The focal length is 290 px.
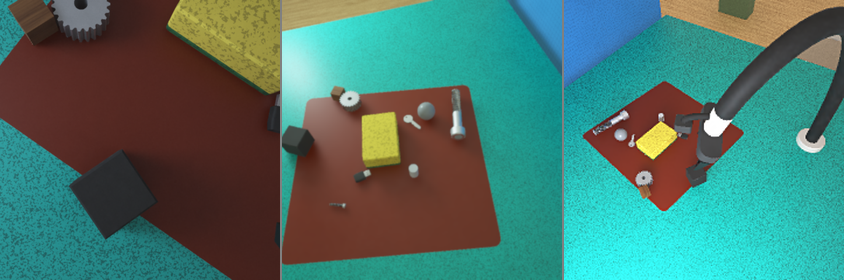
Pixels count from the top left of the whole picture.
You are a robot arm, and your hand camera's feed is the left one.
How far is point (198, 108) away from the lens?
10.31 inches

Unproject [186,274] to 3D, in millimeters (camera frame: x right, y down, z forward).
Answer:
(40, 116, 252)

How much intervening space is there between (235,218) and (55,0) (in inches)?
9.41

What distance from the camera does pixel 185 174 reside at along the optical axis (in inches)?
10.11

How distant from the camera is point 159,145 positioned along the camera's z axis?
0.837 ft

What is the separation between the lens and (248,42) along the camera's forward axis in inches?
9.09

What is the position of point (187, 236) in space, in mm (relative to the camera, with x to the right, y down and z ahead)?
(41, 84, 254)

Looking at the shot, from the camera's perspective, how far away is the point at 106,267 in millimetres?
243

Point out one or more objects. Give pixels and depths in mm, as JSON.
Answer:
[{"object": "block", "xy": [113, 193], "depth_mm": 202}, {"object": "cube", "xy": [34, 19], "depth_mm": 221}, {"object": "gear", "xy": [83, 19], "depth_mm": 230}, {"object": "sponge", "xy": [253, 37], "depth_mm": 232}]

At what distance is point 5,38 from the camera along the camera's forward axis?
0.795ft

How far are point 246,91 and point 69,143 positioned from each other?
16.6cm

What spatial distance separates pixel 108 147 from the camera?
24.9 cm

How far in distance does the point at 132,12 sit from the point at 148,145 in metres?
0.121

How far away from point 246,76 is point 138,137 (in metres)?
0.109

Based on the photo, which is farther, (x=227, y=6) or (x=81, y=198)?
(x=227, y=6)

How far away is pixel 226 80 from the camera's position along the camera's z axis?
10.52 inches
